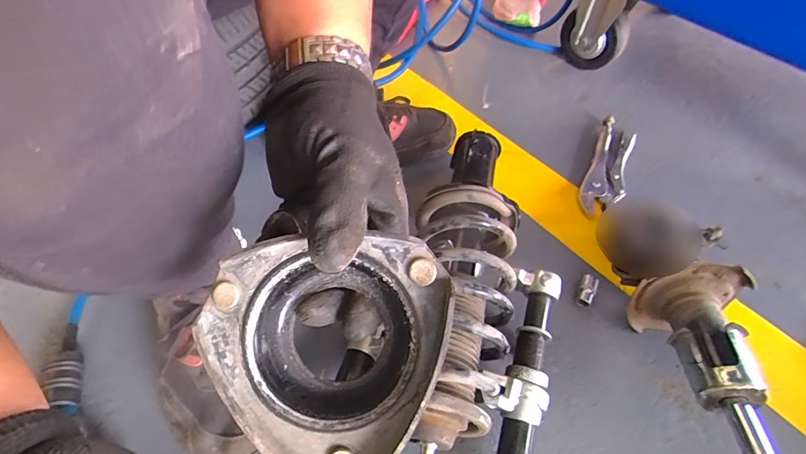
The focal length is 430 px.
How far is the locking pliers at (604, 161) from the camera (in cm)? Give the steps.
Edges: (622, 130), (592, 218)
Real size parallel to the image plane ≈ 15.3 cm
Size in pixels = √((622 − 592)² + (218 − 130)²) = 93 px
Distance = focal length × real size / size in pixels = 430 × 15.3 / 93 = 70.7 cm
